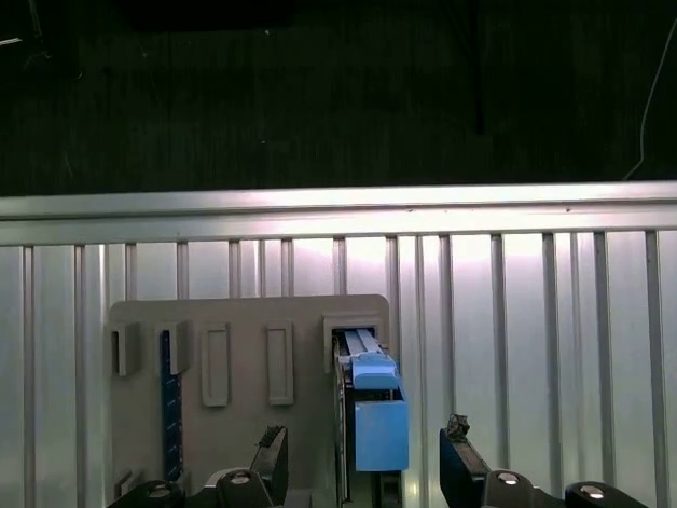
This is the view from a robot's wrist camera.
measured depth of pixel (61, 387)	316 mm
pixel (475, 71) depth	1135 mm
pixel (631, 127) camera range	1137 mm
